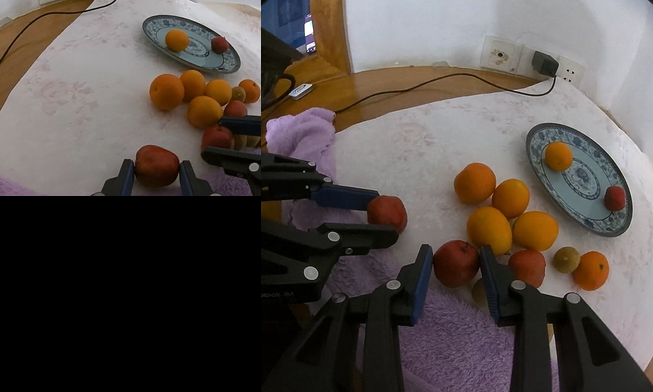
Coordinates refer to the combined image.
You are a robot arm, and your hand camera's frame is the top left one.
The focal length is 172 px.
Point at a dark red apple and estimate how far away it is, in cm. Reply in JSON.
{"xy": [156, 165], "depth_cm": 11.1}
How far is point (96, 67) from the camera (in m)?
0.190
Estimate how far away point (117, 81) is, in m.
0.184
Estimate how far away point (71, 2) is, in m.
0.296
